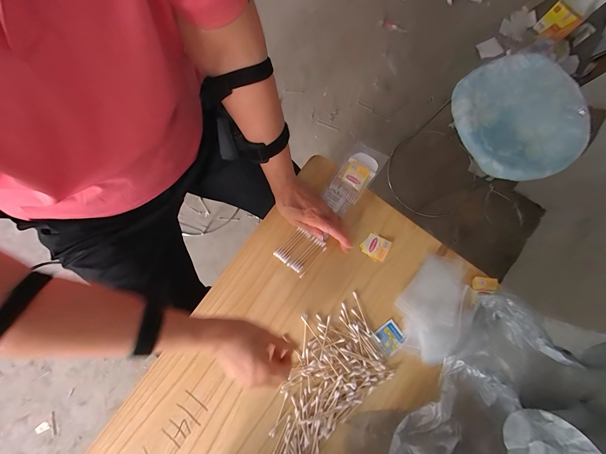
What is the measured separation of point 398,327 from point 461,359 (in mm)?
97

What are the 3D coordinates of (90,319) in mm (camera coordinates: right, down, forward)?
(-204, 89, 252)

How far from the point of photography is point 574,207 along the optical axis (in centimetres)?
91.3

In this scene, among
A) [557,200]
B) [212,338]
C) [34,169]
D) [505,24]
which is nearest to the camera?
[34,169]

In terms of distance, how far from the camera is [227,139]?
38.6 cm

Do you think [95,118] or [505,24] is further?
[505,24]

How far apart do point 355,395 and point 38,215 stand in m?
0.55

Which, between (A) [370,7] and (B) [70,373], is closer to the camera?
(B) [70,373]

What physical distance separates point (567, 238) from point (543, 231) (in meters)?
0.08

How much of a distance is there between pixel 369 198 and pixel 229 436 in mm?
466

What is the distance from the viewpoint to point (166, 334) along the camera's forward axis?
289mm

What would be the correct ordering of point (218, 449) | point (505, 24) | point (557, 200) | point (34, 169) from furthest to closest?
point (505, 24), point (557, 200), point (218, 449), point (34, 169)

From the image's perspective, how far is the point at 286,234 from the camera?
46.2 cm

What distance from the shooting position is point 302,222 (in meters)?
0.43

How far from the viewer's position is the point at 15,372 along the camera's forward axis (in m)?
0.83

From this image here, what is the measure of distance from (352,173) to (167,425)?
0.52 meters

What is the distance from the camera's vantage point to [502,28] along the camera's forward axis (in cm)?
109.4

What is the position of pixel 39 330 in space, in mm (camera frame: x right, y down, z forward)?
(-228, 90, 228)

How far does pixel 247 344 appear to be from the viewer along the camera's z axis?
33.0cm

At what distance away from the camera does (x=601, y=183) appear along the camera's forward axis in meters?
0.83

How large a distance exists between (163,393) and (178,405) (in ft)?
0.10

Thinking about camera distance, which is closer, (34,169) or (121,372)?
(34,169)

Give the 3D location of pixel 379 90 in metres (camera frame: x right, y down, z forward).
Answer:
(0.295, -0.532, 1.019)
